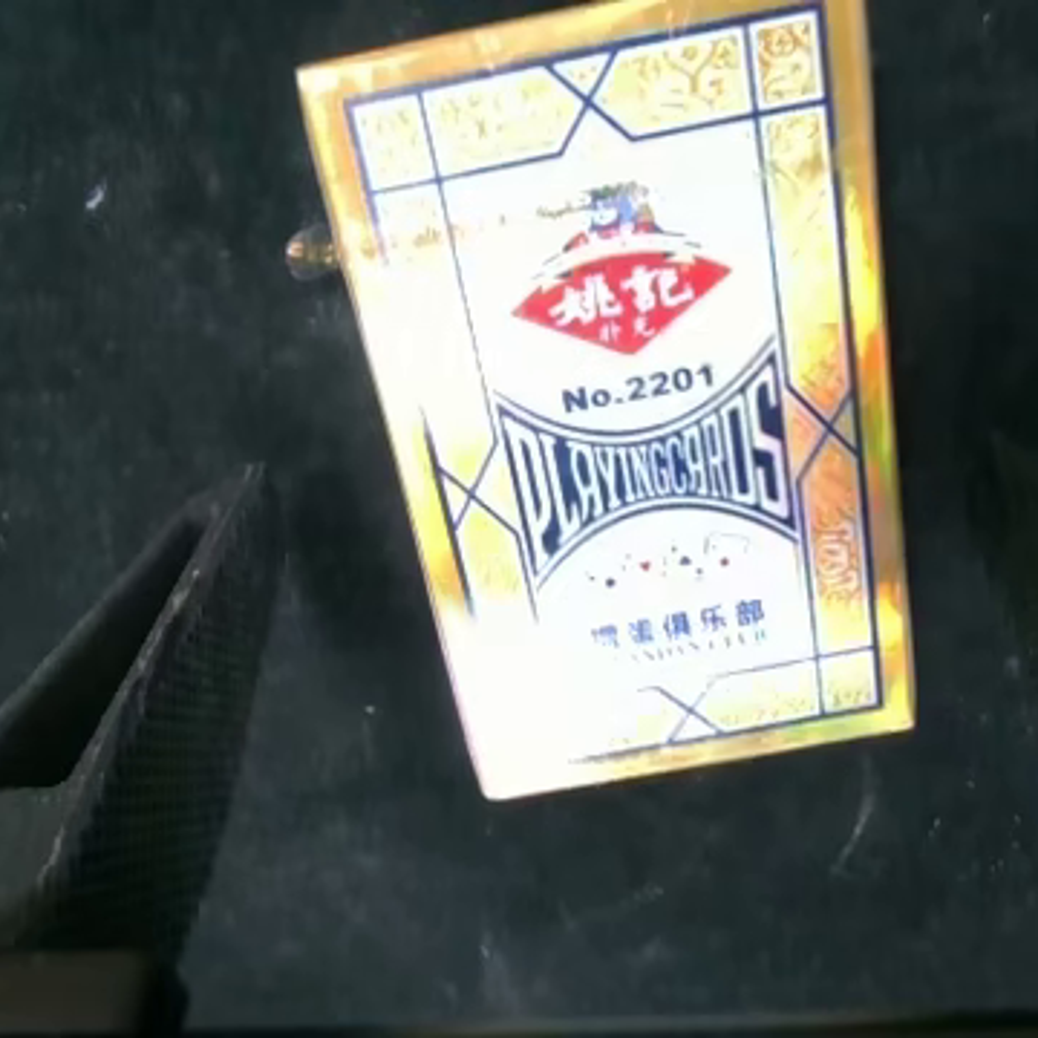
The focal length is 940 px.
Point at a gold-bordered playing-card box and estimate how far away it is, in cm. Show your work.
Location: (627, 390)
Endpoints: (390, 433), (886, 342)
Size in the image = √((886 - 390)² + (433 - 342)²) = 504 px
Physical size ≈ 6.0 cm
Depth = focal length · physical size / size in the image = 940 · 6.0 / 504 = 11.2 cm
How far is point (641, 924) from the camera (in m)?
0.162
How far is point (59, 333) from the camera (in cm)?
12.5
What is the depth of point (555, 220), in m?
0.104
